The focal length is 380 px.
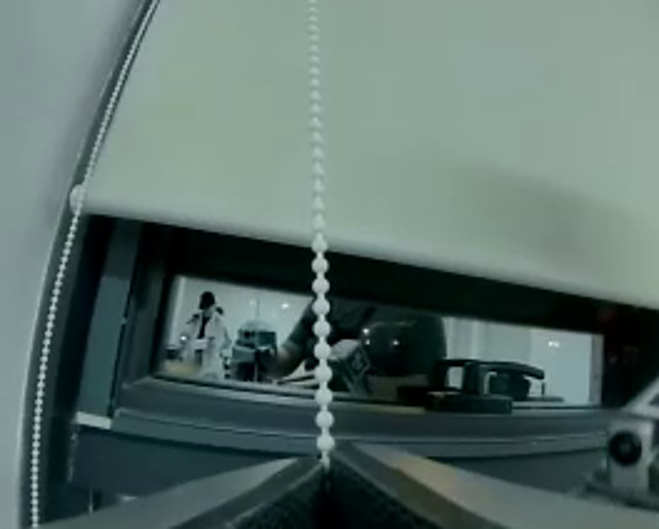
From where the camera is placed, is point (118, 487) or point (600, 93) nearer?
point (118, 487)

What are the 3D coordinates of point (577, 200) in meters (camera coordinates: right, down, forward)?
(0.260, -0.068, 0.354)

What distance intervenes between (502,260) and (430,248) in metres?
0.07

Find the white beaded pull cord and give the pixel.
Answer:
(323,348)

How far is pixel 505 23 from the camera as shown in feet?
1.28

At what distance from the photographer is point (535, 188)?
1.132 feet

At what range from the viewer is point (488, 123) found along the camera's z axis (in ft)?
1.15

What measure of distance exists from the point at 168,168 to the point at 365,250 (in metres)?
0.17

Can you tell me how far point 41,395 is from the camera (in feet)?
0.84

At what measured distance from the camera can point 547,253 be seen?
33.2 cm

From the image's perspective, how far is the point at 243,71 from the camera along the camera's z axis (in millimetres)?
310

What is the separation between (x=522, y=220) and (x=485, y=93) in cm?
14.0

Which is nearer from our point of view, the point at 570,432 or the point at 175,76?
the point at 175,76

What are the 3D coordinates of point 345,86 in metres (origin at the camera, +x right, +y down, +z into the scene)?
(0.015, -0.164, 0.326)

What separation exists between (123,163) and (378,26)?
281mm

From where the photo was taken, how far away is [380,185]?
312 millimetres

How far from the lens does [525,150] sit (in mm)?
353
